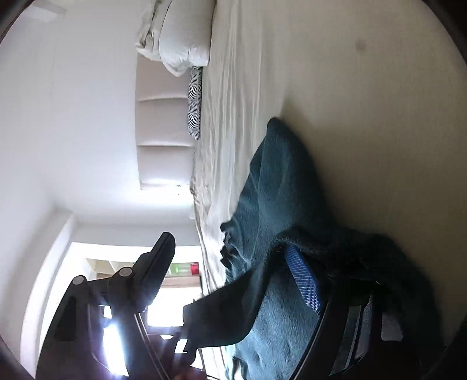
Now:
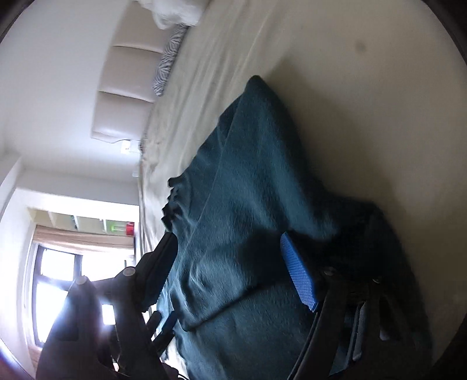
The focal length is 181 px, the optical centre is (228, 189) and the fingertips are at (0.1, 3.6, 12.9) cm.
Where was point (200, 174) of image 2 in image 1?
[246, 218]
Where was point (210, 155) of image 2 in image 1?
[250, 200]
